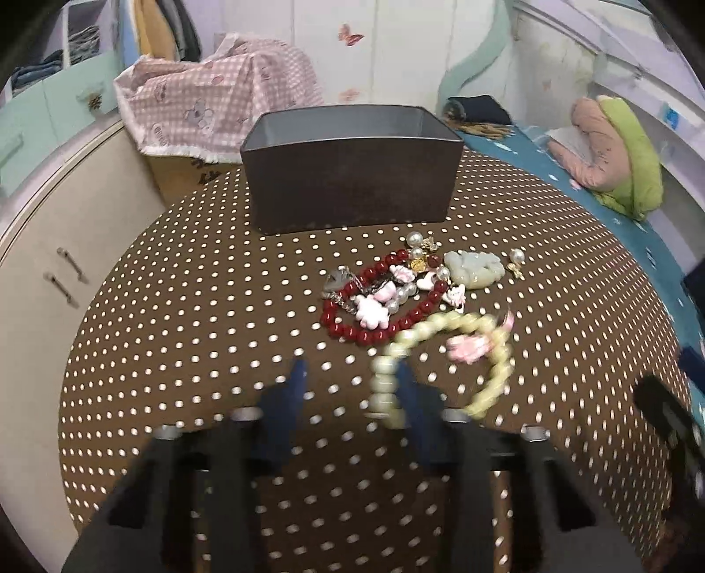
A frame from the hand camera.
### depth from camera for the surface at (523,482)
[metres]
Approx. 0.049 metres

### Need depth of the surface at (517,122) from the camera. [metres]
Approx. 1.247 metres

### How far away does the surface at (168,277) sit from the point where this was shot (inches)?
Approx. 6.5 inches

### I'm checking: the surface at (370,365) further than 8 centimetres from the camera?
Yes

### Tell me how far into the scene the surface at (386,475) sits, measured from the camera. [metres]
Approx. 0.099 metres

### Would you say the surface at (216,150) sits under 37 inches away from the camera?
Yes

